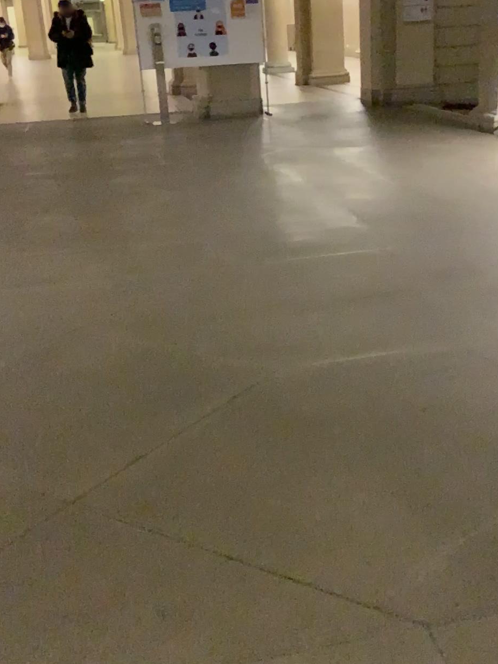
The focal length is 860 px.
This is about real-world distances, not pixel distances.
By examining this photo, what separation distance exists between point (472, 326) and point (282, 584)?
1.97 m

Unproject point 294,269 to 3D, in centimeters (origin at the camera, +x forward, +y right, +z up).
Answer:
(479, 26, 35)

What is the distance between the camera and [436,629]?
6.42ft

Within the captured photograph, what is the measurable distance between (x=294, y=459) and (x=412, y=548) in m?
0.61

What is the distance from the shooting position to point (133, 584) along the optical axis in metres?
2.21

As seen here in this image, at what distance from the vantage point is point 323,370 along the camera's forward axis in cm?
344

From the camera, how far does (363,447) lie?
2.81 m

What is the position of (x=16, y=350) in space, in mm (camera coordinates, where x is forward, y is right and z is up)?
(3878, -1034, -81)

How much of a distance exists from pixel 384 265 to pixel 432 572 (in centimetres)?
280

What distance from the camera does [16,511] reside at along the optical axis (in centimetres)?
260

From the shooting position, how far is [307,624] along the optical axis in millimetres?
2009

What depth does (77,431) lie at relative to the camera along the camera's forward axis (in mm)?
3076

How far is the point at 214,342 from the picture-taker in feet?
12.5

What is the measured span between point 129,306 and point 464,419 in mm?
2021

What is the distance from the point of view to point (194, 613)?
82.2 inches

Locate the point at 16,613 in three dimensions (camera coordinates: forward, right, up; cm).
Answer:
(215, -57, -69)
